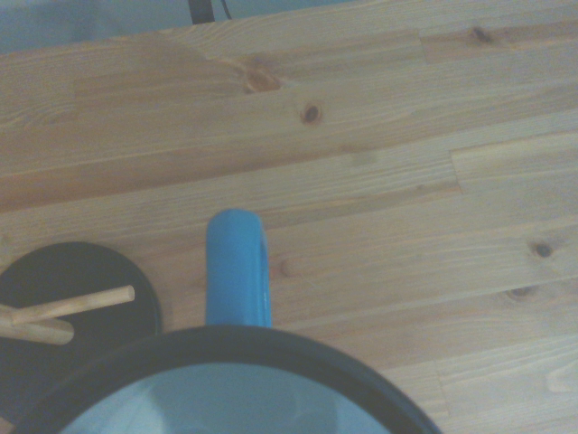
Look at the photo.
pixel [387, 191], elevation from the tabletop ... 0.0 cm
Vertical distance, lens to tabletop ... 48.0 cm
